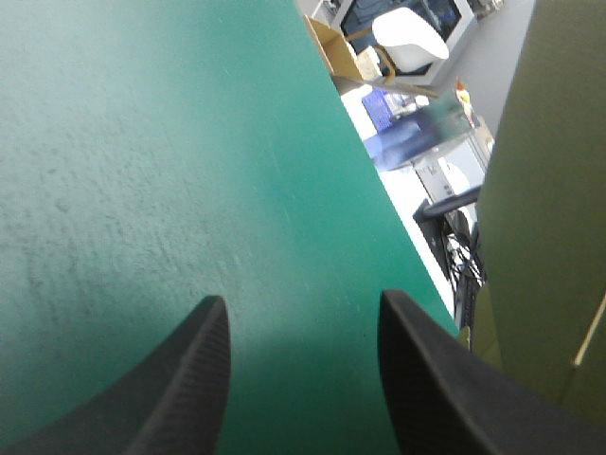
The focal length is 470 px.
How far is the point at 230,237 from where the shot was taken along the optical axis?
0.40 m

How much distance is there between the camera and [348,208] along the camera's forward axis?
62.2cm

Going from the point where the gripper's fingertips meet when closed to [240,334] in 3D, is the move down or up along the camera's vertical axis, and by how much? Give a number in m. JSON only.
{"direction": "down", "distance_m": 0.068}

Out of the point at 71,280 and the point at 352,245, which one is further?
the point at 352,245

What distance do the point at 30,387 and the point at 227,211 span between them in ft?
0.69

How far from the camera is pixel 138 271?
31.4cm

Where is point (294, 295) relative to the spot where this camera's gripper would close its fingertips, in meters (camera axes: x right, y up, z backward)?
(-0.006, -0.054, -0.318)

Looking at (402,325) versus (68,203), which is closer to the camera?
(402,325)

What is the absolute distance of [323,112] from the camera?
70.0 centimetres

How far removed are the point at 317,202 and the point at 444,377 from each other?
481mm

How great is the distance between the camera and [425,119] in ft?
3.34

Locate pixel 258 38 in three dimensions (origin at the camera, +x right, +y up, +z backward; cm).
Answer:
(-5.5, 22.2, -62.8)

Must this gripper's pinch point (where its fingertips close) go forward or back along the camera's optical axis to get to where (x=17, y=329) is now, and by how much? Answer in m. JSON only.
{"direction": "forward", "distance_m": 0.119}

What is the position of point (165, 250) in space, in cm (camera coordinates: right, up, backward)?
(-9.7, -3.4, -33.9)

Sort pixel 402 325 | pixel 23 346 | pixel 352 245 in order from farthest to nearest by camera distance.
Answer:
pixel 352 245, pixel 23 346, pixel 402 325

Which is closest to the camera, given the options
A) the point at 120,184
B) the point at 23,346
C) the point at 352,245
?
the point at 23,346

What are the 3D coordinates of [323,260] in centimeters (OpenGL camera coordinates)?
(2.7, -6.1, -50.9)

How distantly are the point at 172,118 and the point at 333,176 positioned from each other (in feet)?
0.89

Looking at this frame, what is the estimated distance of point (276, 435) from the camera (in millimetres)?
346

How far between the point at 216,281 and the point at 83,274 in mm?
107

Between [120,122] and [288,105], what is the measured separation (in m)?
0.29

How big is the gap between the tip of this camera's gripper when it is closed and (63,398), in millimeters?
186

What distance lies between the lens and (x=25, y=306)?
0.810ft

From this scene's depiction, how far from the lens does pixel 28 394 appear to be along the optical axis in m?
0.23

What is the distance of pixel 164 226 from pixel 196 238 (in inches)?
1.19

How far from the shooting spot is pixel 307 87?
69.1 centimetres

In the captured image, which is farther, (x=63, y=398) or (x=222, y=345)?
(x=63, y=398)
